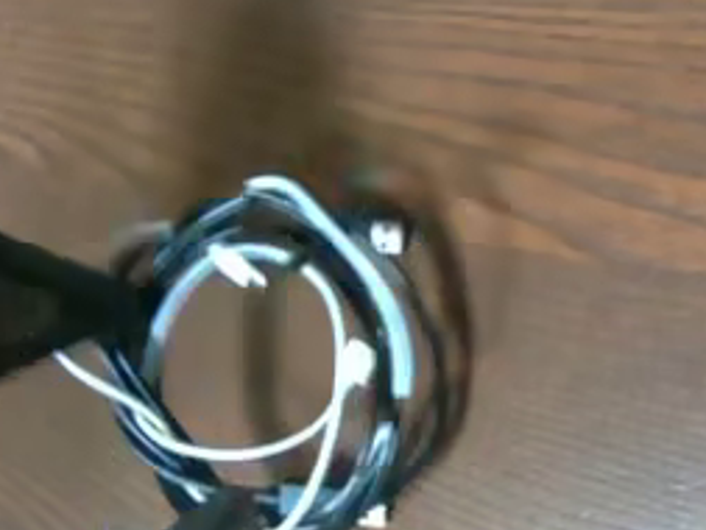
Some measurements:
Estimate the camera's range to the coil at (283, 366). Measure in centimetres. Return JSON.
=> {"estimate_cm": 38.8}
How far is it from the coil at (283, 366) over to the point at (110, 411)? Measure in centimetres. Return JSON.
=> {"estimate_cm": 11.6}
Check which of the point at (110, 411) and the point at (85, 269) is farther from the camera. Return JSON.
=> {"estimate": "point at (110, 411)"}
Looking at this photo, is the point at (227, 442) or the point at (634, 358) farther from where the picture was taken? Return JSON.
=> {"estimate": "point at (227, 442)"}
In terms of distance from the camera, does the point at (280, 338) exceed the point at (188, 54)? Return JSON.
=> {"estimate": false}
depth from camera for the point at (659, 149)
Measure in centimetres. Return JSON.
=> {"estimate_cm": 29.0}
